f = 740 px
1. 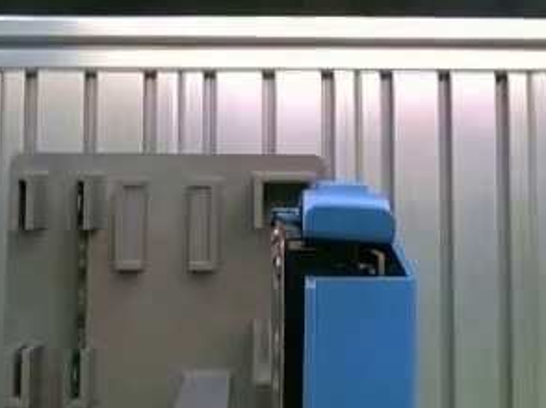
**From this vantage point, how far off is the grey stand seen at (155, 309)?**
19.0 in

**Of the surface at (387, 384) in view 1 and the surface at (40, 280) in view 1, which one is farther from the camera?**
The surface at (40, 280) in view 1

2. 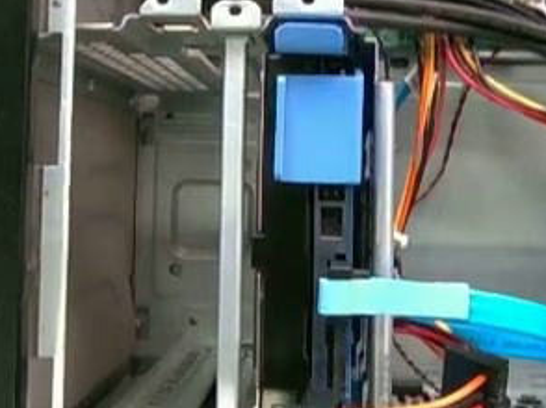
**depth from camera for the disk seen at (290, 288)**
7.3 in

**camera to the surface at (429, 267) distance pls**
13.3 in

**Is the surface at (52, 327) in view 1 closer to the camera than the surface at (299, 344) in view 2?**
No

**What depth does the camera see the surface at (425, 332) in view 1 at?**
19.5 in

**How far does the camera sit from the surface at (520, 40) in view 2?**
10.1 in

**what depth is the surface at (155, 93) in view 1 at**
19.3 in

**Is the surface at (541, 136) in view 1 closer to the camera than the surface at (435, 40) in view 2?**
No

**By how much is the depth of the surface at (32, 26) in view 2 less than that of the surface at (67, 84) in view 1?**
12.5 in

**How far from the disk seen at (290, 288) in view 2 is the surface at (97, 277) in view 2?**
4.4 in

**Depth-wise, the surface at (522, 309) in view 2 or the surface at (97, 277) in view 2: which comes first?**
The surface at (522, 309) in view 2

